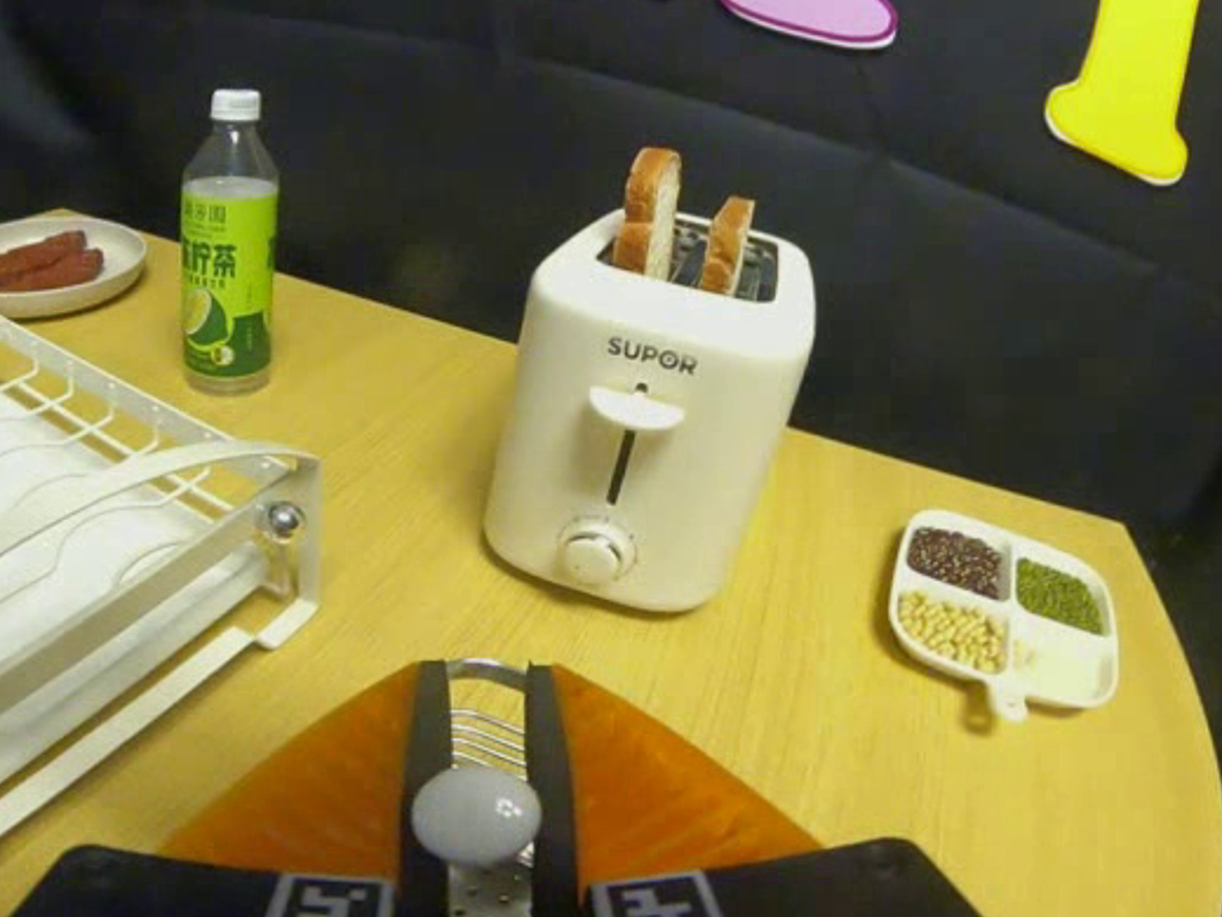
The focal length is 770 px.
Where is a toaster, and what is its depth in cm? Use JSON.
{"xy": [659, 365], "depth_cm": 28.9}
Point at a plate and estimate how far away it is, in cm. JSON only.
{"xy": [12, 299], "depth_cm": 48.2}
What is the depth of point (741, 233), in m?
0.33
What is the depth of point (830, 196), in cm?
56.9
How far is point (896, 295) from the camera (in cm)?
58.9
